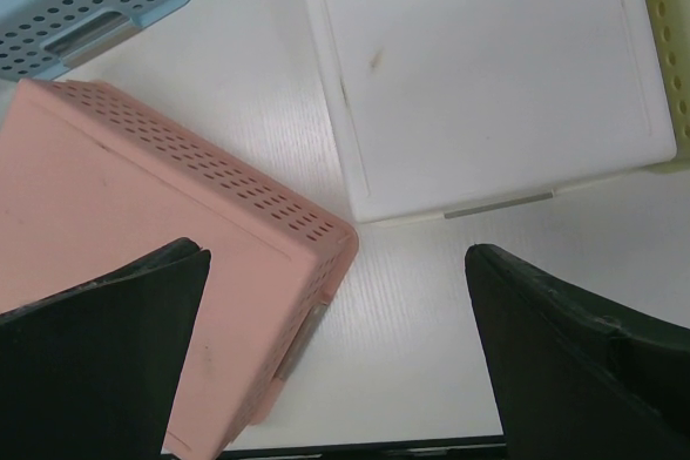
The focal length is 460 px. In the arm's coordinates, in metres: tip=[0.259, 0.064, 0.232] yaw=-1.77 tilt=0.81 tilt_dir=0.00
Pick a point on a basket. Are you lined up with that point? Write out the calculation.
Basket: pixel (95, 180)
Where the gripper would land if lowered straight down: (386, 203)
Offset right in the picture ~ -0.212 m
Offset up in the picture ~ 0.012 m
Picture right, in the arm's axes = (cos(yaw), sin(yaw)) = (cos(-1.77), sin(-1.77)) = (-0.198, -0.980)
Picture up, in the arm's axes = (-sin(yaw), cos(yaw)) = (0.980, -0.198)
Move = offset right * picture right + offset up * picture up = -0.212 * (-0.198, -0.980) + 0.012 * (0.980, -0.198) = (0.054, 0.205) m
New position = tip + move = (0.259, 0.064) + (0.054, 0.205) = (0.313, 0.269) m
Length of the move = sqrt(0.054**2 + 0.205**2) = 0.212 m
Lined up (within 0.02 m)? 0.212 >= 0.02, so no
